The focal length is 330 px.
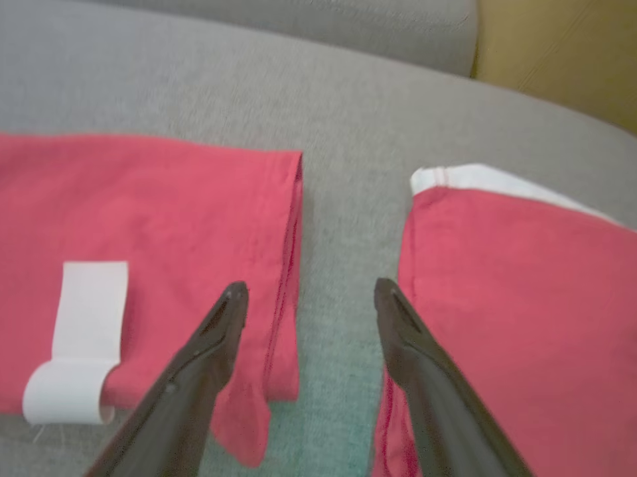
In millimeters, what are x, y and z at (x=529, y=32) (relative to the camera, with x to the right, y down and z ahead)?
(222, -216, 359)

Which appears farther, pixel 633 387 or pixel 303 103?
pixel 303 103

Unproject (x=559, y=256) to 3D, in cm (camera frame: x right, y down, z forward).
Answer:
(10.6, 0.8, 14.6)

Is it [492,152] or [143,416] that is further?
[492,152]

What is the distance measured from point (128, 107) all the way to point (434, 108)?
201 millimetres

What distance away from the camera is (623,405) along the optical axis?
0.384 feet

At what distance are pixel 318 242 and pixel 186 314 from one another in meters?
0.07

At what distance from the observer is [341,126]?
211mm

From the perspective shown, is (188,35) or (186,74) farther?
(188,35)

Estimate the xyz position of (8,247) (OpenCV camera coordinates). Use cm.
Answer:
(-12.2, 0.3, 12.1)

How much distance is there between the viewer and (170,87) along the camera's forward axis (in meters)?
0.20

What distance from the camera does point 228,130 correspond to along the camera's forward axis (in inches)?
7.49

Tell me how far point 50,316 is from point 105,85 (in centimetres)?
14.8

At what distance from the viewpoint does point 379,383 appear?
13.9 cm

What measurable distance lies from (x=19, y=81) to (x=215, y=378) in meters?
0.22

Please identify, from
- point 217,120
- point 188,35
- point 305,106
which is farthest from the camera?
point 188,35

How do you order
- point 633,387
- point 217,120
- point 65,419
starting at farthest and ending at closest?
point 217,120
point 633,387
point 65,419

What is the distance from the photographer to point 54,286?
0.381 feet

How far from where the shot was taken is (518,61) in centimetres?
37.6

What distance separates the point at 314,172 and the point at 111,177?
0.10 m

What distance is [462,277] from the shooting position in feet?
0.49

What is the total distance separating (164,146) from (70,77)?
0.341ft

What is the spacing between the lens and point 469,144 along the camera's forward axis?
0.23 meters
